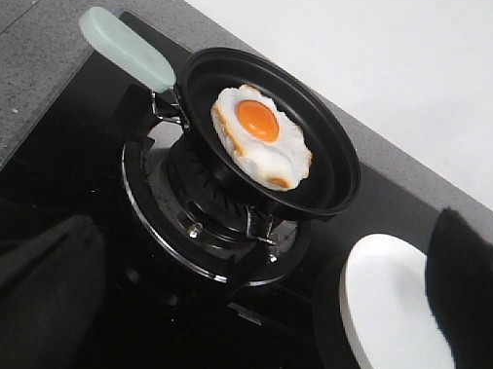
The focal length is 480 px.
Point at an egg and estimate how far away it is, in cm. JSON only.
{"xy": [265, 143], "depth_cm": 36.7}
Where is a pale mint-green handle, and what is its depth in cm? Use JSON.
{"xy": [111, 38], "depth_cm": 26.1}
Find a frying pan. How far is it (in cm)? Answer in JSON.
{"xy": [322, 196], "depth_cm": 37.8}
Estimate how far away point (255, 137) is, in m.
0.36
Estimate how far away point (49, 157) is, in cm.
32.9
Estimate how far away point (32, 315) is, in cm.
7.6
